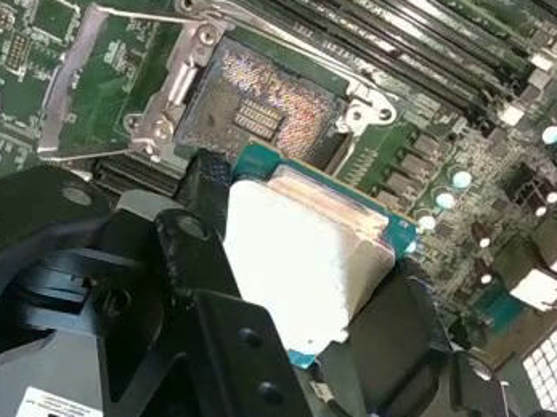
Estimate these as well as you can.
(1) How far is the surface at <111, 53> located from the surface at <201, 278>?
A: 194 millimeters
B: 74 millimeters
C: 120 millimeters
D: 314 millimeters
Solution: A
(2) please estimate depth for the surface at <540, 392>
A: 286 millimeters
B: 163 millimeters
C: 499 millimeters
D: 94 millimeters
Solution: A
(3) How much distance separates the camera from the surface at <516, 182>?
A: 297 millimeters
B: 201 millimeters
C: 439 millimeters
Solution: A
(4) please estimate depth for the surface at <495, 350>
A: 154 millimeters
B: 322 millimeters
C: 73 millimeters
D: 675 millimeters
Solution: B
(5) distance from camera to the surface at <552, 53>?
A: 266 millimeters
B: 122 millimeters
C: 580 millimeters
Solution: A
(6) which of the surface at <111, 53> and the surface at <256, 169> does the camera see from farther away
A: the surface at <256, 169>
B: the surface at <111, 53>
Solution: B
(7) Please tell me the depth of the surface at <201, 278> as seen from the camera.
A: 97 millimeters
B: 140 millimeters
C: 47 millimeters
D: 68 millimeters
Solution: A
